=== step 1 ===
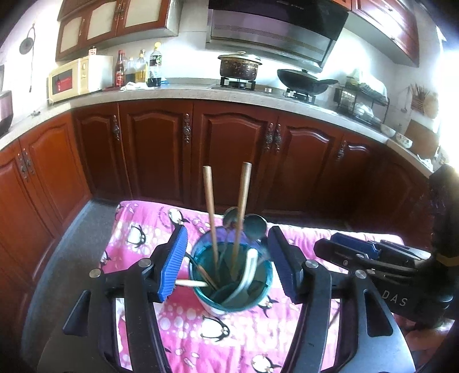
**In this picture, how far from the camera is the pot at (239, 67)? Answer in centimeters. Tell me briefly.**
76.1 cm, roughly.

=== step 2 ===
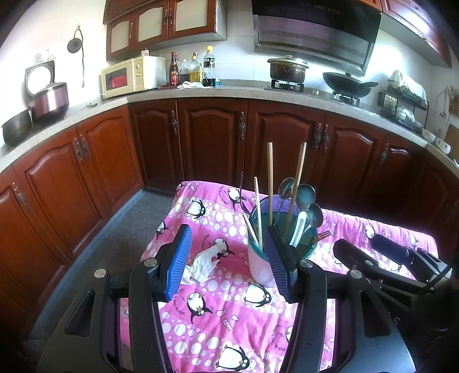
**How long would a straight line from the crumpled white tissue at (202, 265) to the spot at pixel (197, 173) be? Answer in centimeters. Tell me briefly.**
Close to 86.4 cm.

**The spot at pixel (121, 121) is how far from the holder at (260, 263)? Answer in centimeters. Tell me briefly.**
114.3 cm or so.

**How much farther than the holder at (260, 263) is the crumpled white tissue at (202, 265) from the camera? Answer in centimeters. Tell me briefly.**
It's 5.4 cm farther away.

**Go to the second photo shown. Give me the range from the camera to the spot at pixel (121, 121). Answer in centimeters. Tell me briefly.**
Looks like 94.1 cm.

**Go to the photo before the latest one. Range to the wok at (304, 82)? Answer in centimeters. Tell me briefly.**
Approximately 77.9 cm.

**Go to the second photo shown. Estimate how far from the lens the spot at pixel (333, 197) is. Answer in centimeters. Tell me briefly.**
Depth: 94.3 cm.

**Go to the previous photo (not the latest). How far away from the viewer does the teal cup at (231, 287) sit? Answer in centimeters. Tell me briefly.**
Its depth is about 23.2 cm.

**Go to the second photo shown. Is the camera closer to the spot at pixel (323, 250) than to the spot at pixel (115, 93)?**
Yep.

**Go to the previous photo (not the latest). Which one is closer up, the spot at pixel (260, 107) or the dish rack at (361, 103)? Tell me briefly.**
I'd say the spot at pixel (260, 107).

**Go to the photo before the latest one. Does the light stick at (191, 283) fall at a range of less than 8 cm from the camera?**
Nope.

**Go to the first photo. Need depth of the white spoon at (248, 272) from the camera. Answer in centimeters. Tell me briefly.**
I'd estimate 21.8 cm.

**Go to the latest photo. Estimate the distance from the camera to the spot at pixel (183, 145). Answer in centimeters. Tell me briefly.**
Roughly 103.2 cm from the viewpoint.

